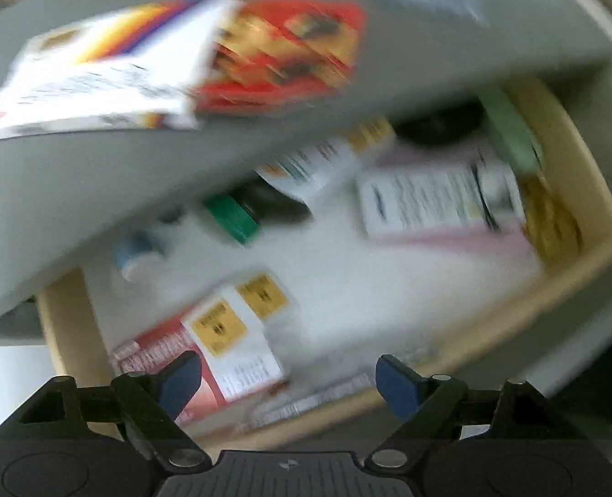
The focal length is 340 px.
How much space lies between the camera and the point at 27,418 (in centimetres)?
5.7

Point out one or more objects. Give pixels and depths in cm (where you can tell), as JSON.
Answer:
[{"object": "open wooden drawer", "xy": [582, 268]}, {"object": "red packet", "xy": [290, 54], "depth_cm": 9.5}, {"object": "green-capped bottle", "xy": [235, 217], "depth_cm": 18.2}, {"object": "white printed card", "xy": [435, 201], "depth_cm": 21.4}, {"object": "white striped packet", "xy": [107, 69], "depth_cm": 9.2}]

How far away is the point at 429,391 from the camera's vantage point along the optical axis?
9.2 centimetres

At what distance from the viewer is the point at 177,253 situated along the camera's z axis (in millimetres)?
218

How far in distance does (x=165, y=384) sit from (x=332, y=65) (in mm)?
115

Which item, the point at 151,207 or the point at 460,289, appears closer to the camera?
the point at 151,207

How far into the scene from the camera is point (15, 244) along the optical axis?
0.307ft

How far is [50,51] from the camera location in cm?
10.1

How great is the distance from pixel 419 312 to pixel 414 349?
25mm

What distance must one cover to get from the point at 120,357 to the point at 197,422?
6.5 centimetres

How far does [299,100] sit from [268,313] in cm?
14.0

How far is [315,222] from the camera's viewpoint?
227mm

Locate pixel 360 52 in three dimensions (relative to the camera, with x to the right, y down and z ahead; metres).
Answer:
(0.019, -0.067, 0.103)

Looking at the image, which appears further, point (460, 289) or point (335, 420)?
point (460, 289)

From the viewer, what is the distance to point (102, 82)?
0.091 m

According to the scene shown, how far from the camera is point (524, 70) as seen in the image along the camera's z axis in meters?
0.128

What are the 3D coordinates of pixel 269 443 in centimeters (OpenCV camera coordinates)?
(-1.7, 9.5, 14.8)

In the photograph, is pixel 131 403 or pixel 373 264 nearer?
pixel 131 403
